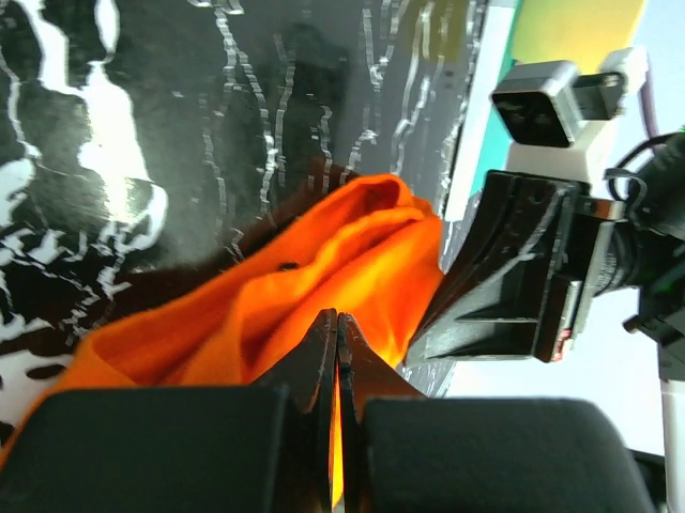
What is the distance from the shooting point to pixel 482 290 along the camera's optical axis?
0.223 m

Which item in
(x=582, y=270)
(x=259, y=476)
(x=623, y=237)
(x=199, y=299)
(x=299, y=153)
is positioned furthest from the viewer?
(x=623, y=237)

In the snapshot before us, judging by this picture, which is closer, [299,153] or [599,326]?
[299,153]

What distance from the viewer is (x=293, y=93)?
0.536ft

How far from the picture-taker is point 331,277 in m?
0.189

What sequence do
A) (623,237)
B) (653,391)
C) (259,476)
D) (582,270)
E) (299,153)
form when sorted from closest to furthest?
(259,476) → (299,153) → (582,270) → (623,237) → (653,391)

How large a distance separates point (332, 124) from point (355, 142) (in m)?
0.027

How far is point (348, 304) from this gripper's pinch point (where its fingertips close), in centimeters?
3.9

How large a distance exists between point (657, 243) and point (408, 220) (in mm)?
172

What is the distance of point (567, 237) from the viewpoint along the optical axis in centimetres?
22.1

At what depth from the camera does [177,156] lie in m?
0.126

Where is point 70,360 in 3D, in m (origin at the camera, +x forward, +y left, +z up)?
(0.116, 0.077, -0.028)

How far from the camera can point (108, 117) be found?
4.12 inches

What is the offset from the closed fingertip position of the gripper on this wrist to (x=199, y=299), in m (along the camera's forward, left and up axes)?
(-0.005, 0.048, 0.006)

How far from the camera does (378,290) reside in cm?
20.6

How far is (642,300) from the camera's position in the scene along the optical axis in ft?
0.921

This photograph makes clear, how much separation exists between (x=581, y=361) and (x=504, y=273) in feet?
2.129

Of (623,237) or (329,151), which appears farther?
(623,237)

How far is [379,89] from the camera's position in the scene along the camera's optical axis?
0.729ft

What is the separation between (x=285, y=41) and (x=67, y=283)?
4.26 inches

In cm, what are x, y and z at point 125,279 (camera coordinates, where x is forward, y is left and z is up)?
(12.4, 6.5, -0.6)

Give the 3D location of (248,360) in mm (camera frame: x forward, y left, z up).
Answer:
(154, 35, -37)

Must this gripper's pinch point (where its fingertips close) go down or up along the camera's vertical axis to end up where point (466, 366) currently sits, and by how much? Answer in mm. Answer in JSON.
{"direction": "down", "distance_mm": 208}

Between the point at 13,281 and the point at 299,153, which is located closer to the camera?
the point at 13,281

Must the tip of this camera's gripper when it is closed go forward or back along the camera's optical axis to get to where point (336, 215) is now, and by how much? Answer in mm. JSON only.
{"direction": "forward", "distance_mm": 57}

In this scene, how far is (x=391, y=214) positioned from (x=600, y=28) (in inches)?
13.03

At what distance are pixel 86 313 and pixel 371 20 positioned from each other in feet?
0.568
